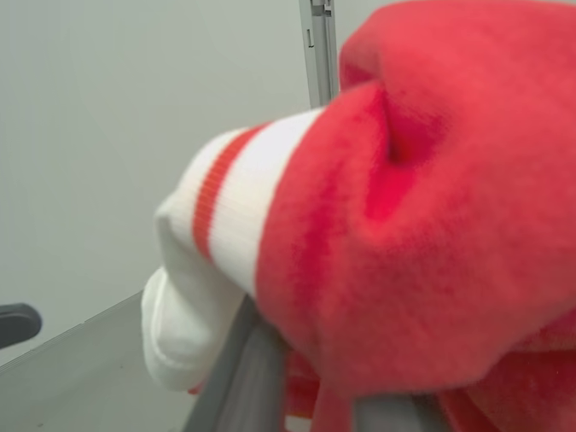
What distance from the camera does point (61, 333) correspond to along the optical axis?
77.5 centimetres

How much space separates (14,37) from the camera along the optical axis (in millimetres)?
556

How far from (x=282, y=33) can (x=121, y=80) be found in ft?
1.049

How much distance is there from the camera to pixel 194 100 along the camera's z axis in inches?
29.30

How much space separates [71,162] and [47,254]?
0.162m

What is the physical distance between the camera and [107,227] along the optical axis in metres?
0.745

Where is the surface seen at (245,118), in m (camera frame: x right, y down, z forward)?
(-0.083, -0.190, 0.810)

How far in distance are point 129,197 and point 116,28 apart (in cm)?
28.1

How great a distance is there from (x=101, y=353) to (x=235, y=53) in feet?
2.007

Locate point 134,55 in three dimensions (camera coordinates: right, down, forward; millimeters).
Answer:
(-242, -254, 653)

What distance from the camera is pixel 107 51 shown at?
62.9 cm

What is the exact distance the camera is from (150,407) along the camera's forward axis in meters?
0.703

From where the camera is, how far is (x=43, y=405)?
0.716 meters

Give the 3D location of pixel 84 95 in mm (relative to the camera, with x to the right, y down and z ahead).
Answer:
(-310, -184, 636)

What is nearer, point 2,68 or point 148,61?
point 2,68

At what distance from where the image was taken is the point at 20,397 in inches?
28.21

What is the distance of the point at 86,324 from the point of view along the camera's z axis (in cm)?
86.9

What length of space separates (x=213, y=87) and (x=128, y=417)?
1.879 ft

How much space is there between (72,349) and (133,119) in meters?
0.457

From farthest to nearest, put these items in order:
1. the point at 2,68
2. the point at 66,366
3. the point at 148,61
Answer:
the point at 66,366 > the point at 148,61 > the point at 2,68

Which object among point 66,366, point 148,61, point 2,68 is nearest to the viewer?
point 2,68

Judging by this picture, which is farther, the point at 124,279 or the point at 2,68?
the point at 124,279
